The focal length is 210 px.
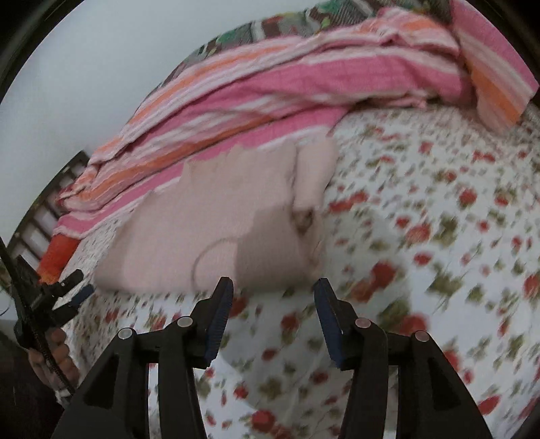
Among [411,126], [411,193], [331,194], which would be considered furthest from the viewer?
[411,126]

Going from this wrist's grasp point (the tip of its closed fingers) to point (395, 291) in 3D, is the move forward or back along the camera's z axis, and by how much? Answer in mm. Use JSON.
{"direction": "back", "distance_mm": 19}

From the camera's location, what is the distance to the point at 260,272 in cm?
14.9

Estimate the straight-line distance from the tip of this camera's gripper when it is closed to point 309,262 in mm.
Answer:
33

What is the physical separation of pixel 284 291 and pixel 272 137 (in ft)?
0.98

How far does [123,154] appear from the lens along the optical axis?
1.499 feet

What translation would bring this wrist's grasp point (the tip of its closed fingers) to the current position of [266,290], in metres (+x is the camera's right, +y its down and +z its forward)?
(-0.007, 0.009, 0.021)

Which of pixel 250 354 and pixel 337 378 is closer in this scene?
pixel 337 378

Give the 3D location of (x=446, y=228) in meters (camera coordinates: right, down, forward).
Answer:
(0.132, -0.001, 0.120)

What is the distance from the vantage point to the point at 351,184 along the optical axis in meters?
0.21

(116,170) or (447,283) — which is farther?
(116,170)

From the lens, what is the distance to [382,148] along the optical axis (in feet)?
0.75

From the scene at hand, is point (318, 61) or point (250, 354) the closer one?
point (250, 354)

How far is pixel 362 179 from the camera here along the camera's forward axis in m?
0.20

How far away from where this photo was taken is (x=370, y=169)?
21.0cm

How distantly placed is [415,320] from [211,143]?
1.537 ft

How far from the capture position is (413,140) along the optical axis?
219mm

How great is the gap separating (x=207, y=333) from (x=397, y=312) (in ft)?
0.34

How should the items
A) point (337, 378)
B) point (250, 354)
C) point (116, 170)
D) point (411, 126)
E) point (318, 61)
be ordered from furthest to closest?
point (116, 170)
point (318, 61)
point (411, 126)
point (250, 354)
point (337, 378)

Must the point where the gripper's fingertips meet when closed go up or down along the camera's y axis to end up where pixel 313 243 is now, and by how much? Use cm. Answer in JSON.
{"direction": "up", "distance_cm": 2.5}

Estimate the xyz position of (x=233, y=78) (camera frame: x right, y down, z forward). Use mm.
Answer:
(-78, -286, 311)

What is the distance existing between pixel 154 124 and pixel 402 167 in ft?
1.63

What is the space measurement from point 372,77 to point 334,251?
0.32 meters

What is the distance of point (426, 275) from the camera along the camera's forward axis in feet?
0.35

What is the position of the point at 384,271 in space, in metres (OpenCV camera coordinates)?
(0.074, 0.028, 0.123)

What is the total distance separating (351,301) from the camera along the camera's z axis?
121 mm

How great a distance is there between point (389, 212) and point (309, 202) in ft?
0.23
